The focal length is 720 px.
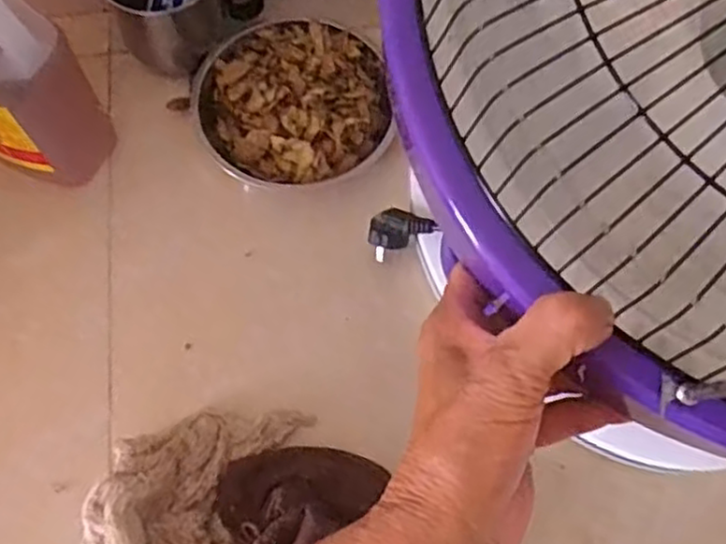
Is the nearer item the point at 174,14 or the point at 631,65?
the point at 631,65

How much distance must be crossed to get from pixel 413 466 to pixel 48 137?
0.466m

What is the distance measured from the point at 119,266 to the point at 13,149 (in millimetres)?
127

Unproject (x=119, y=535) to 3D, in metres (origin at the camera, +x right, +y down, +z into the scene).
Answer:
(-0.165, 0.178, 0.489)

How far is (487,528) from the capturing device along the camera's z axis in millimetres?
259

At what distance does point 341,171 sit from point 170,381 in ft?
0.748

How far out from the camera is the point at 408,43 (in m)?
0.293

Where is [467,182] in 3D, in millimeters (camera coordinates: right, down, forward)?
(42, -36, 287)

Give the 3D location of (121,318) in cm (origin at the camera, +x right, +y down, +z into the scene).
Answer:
(-20.4, 3.9, 60.6)

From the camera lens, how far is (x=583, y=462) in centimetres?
57.3

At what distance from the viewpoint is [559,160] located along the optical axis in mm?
319

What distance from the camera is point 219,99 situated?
0.662m

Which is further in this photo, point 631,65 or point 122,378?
point 122,378

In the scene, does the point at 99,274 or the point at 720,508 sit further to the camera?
the point at 99,274

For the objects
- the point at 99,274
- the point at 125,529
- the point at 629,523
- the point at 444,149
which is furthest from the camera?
the point at 99,274

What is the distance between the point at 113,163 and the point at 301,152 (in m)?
0.178

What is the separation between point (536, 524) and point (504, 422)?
1.154ft

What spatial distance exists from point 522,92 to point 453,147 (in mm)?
55

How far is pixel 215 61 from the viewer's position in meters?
0.670

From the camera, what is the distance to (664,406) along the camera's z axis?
0.871ft

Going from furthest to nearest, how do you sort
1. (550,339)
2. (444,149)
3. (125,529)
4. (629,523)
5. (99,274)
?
(99,274) > (629,523) > (125,529) > (444,149) > (550,339)

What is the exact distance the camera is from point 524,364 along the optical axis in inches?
10.01

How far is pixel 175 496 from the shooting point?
0.528 m
